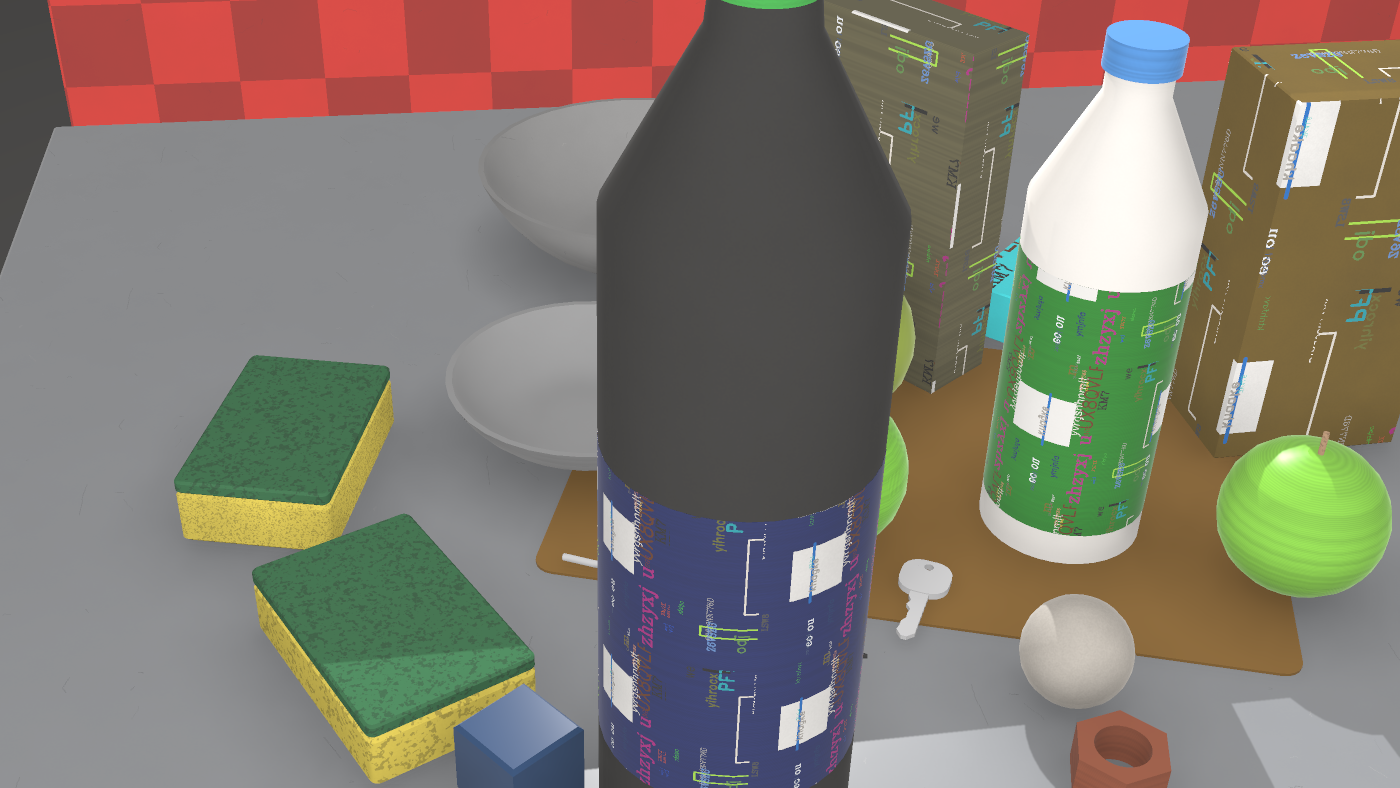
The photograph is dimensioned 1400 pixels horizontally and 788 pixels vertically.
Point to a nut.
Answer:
(1122, 746)

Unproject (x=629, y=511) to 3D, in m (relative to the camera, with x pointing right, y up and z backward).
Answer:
(-0.021, -0.034, -0.486)

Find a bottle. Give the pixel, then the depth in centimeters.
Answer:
(1097, 312), 63.6 centimeters

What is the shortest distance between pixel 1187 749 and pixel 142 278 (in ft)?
1.91

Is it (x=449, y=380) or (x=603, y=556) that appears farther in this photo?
(x=449, y=380)

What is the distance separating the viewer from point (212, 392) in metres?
0.79

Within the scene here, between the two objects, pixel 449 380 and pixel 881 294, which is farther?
pixel 449 380

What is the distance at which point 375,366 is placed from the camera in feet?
2.49

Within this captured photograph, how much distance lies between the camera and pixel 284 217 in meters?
0.95

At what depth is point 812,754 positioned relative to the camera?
0.53m

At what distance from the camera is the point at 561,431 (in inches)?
30.18

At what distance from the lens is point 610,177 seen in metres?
0.46

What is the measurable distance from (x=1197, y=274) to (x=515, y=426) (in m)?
0.33

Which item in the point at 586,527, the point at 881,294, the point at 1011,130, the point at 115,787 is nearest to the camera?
the point at 881,294

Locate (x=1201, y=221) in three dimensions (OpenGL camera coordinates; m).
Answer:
(0.191, 0.066, -0.630)

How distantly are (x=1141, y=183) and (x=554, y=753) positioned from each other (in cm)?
29.7

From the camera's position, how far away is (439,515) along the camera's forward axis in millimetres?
720

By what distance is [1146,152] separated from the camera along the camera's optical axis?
614 mm

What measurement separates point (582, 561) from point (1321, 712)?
29.7cm
